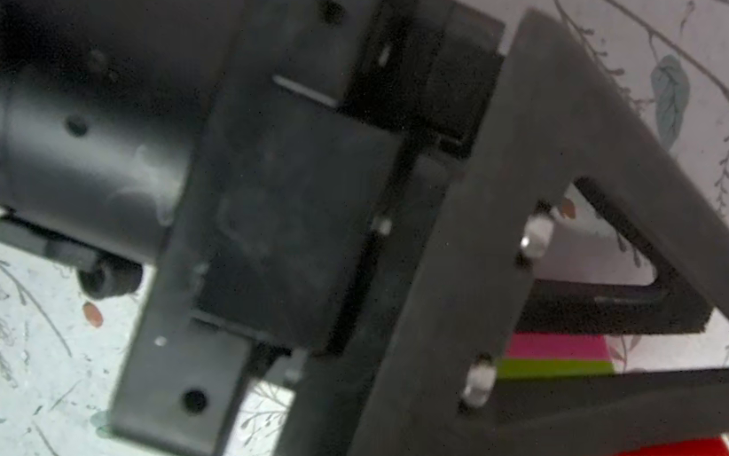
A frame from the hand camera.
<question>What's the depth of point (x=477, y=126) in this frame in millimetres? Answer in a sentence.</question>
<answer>I'd estimate 83 mm.</answer>
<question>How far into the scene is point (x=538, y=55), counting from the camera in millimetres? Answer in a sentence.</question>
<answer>I'd estimate 72 mm.</answer>
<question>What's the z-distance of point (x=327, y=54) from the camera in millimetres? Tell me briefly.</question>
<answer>76 mm or so.</answer>
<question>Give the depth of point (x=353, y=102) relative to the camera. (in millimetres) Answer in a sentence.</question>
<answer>That's 80 mm.</answer>
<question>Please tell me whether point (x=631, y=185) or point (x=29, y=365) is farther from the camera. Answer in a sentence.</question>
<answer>It would be point (x=29, y=365).</answer>
